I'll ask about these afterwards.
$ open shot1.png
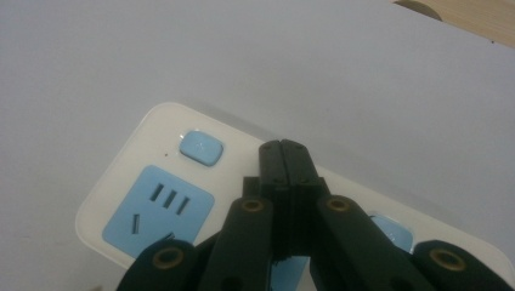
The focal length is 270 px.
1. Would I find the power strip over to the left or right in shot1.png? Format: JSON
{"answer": "left"}
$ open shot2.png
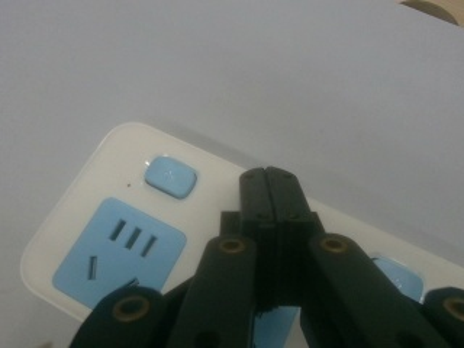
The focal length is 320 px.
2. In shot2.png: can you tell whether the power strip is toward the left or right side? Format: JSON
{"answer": "left"}
